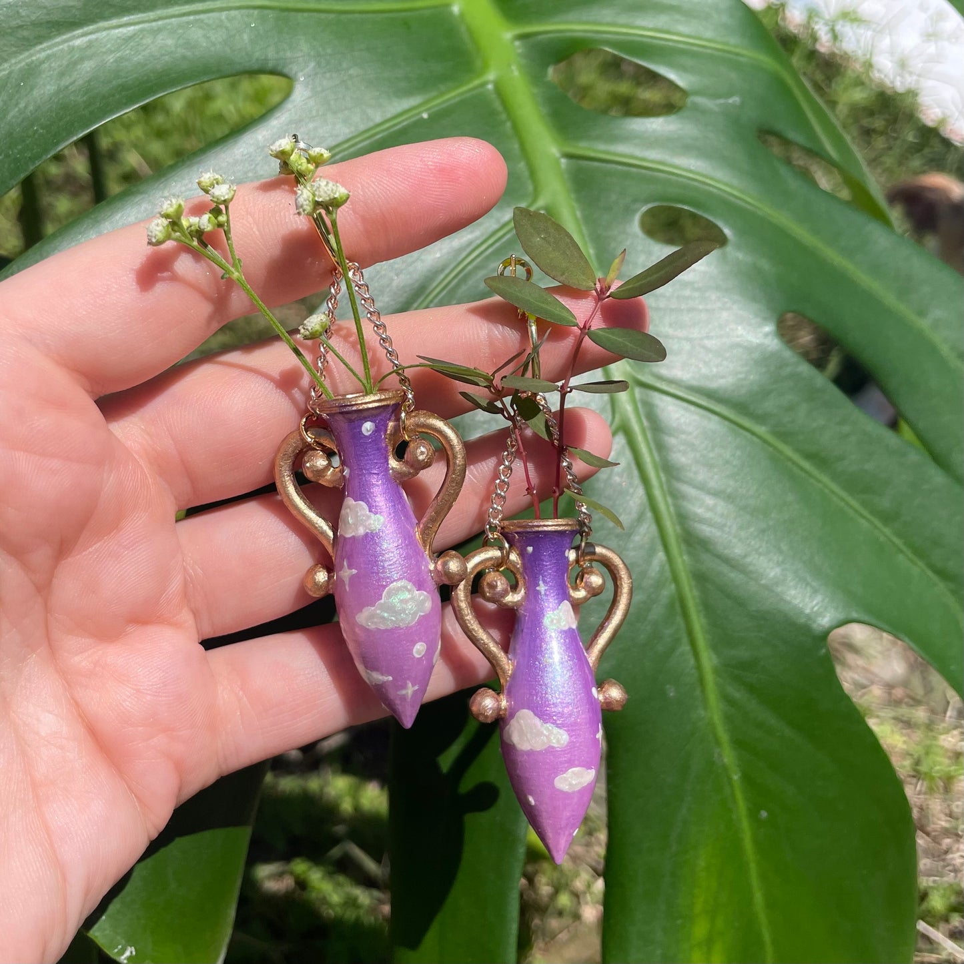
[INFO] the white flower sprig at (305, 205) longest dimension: 3.8 cm
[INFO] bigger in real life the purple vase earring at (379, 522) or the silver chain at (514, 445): the purple vase earring
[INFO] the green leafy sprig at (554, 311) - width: 2.8 cm
